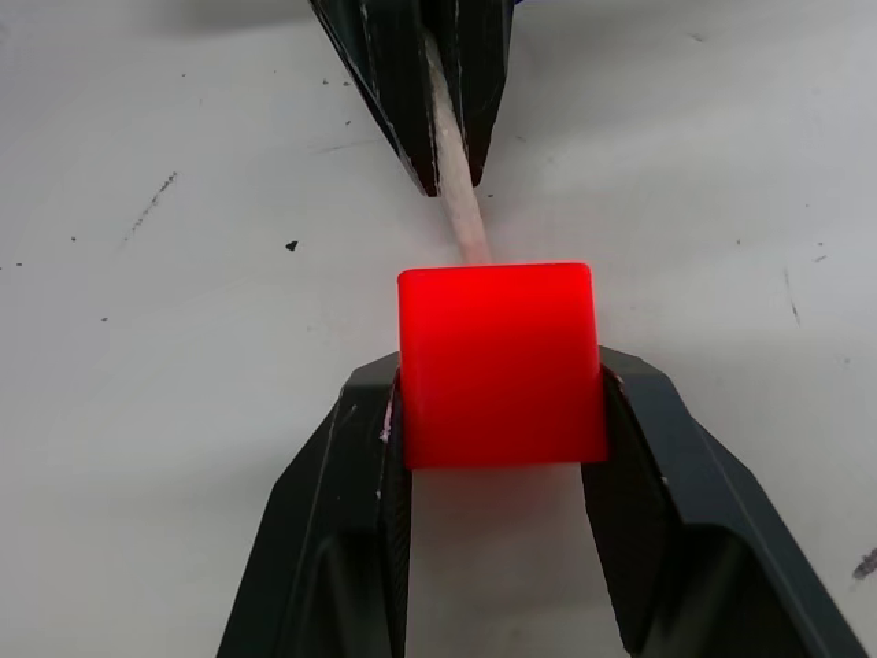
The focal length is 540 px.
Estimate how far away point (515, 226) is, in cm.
11.0
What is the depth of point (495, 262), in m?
0.11
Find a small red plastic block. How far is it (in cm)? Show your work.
Location: (500, 357)
Endpoints: (496, 266), (506, 465)
Span in pixels = √((506 - 496)² + (465 - 266)²) = 199 px
Actual span ≈ 2.9 cm
Distance = focal length × actual span / span in pixels = 540 × 2.9 / 199 = 7.9 cm
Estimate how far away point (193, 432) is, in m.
0.10
